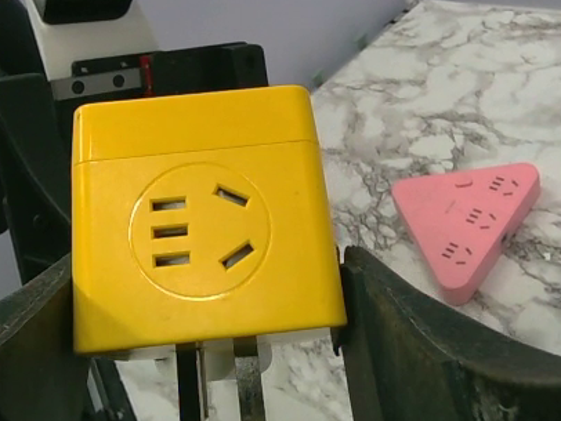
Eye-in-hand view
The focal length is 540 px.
Identify the one closer to the camera: the yellow cube seen at [205, 227] or the pink triangular power strip seen at [466, 214].
Answer: The yellow cube
Estimate the camera's range to the surface at [274, 198]. Answer in cm.
Answer: 12.1 centimeters
In this image, is the surface at [202, 365] over 30 centimeters away from the camera?
Answer: Nope
Where along the depth axis is the surface at [441, 51], counting from the camera (cm)?
Answer: 76.5 centimeters
Which is closer to where the photo was taken from, the surface at [282, 395] or the surface at [388, 182]?
Answer: The surface at [282, 395]
